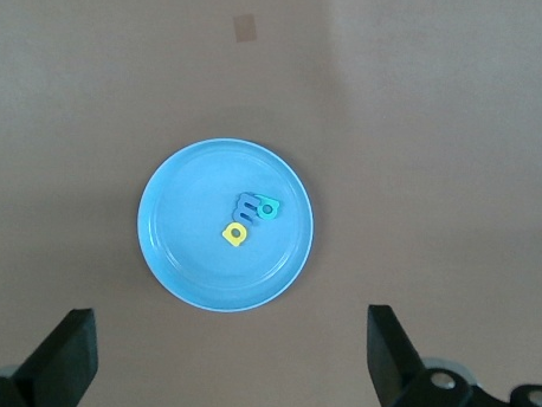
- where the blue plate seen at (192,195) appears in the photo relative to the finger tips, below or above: above
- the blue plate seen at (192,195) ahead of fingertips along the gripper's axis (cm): 37
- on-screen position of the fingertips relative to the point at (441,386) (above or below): above
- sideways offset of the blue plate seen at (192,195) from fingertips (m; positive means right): -0.07
